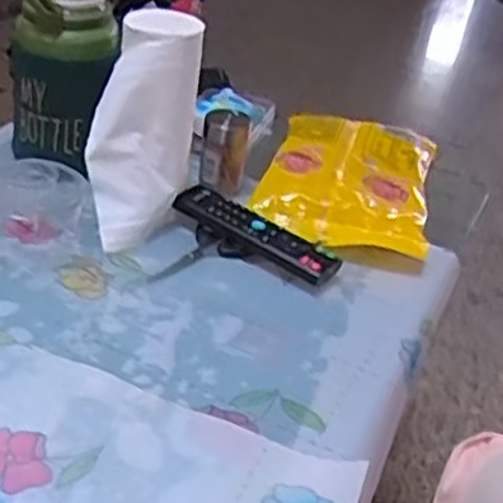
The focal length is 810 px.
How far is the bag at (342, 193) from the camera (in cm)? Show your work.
Endpoints: (247, 201), (429, 243)
Real size ≈ 18.4 cm
Size in pixels = √((429 − 247)² + (243 − 201)²) = 187 px
Distance from the camera = focal length × real size ÷ size in pixels = 810 × 18.4 ÷ 187 = 79.7 cm
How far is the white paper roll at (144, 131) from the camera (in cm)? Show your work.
Endpoints: (154, 9), (127, 250)
Real size ≈ 21.2 cm
Size in pixels = √((154 − 127)² + (250 − 9)²) = 243 px
Distance from the camera = focal length × real size ÷ size in pixels = 810 × 21.2 ÷ 243 = 70.7 cm
